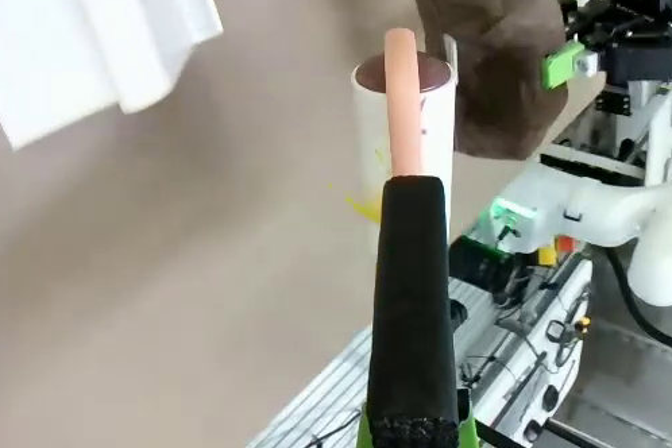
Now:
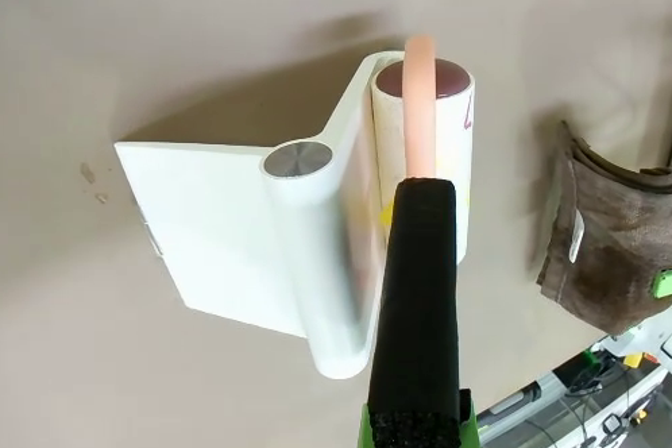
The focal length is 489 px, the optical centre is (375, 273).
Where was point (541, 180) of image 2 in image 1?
[336, 1]
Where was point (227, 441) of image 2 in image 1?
[106, 357]
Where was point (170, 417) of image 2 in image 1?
[31, 322]
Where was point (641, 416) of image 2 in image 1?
[585, 323]
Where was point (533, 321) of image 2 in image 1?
hidden
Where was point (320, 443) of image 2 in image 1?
[217, 352]
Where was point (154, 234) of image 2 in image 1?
out of view
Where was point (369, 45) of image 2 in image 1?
out of view
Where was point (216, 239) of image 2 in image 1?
[20, 33]
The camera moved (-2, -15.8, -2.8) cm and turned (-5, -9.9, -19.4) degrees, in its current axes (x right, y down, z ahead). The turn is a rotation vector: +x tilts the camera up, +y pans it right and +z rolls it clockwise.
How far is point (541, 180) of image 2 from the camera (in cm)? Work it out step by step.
Same point in image 1: (336, 1)
Lens distortion: too large to triangulate
Estimated depth ≈ 34.0 cm
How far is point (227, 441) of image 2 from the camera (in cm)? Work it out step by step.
Same point in image 1: (106, 357)
Lens distortion: too large to triangulate
Estimated depth ≈ 36.0 cm
